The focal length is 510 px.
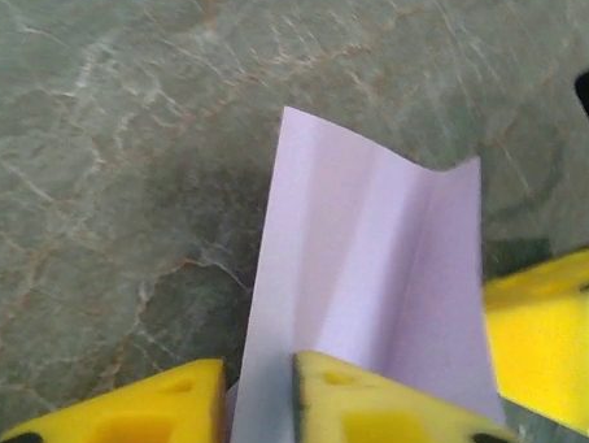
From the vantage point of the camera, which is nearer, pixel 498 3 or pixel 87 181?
pixel 87 181

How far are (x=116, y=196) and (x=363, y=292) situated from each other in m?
0.068

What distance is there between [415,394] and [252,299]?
0.041m

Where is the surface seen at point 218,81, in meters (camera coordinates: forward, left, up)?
(0.116, 0.018, 0.032)

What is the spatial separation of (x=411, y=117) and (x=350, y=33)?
33mm

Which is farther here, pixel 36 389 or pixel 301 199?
pixel 301 199

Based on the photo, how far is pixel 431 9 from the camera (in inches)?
6.67

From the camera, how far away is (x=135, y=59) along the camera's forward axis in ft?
0.338

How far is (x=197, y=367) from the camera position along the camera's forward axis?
8.5cm

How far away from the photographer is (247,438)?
0.101 m

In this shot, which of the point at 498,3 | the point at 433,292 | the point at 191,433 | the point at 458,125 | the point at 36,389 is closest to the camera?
the point at 191,433

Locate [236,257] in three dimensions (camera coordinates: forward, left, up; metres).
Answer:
(0.115, 0.013, -0.008)

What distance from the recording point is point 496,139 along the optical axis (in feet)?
0.613

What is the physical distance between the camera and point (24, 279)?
87 mm

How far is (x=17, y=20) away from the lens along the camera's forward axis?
89mm

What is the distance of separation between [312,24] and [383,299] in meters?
0.076

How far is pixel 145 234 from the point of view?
102 mm

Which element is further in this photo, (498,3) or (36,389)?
(498,3)

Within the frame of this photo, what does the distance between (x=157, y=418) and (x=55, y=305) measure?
0.033 m

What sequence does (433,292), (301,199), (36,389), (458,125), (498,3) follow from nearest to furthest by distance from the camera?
(36,389) < (301,199) < (433,292) < (458,125) < (498,3)

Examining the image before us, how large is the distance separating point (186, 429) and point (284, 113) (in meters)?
0.079

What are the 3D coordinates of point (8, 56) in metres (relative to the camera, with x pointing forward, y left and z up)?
(0.087, 0.052, 0.030)

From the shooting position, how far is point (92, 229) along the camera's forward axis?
95mm
